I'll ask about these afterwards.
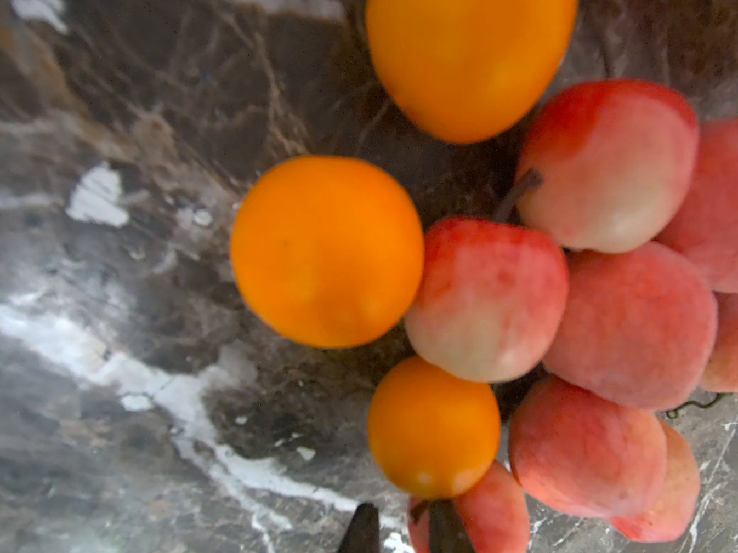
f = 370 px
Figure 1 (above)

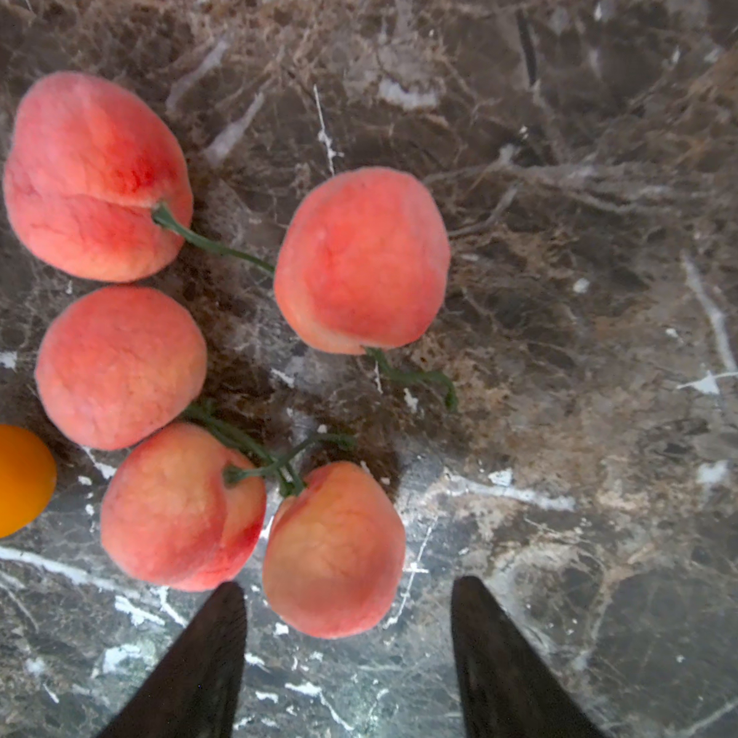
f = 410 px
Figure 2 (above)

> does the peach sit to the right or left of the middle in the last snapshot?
Left
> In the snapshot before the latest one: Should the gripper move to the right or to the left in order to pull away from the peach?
Left
